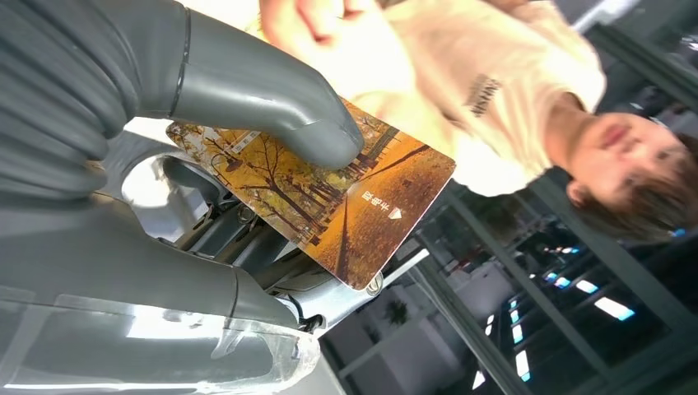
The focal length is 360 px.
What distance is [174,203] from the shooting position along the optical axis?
1597mm

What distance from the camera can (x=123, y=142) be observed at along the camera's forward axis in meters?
1.382

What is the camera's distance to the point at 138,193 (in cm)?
155.4

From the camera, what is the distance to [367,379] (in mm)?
3416

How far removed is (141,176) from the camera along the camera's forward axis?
1.514 m

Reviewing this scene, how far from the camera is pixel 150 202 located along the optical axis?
1.611m

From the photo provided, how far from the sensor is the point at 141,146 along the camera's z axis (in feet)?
4.718
